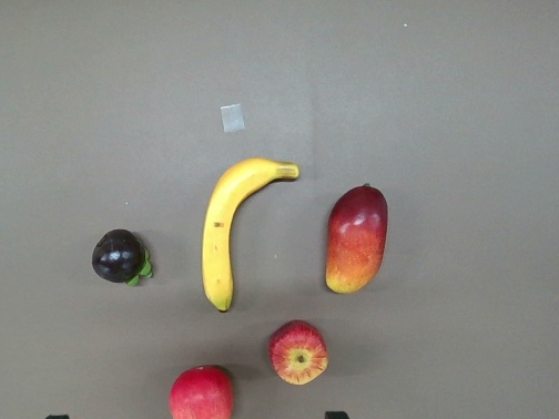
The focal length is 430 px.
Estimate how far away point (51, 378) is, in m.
0.571
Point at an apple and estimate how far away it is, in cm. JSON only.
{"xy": [296, 345], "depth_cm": 47.6}
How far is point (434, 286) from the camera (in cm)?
50.7
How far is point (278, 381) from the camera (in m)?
0.543
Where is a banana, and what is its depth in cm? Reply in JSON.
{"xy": [252, 173], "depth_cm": 47.7}
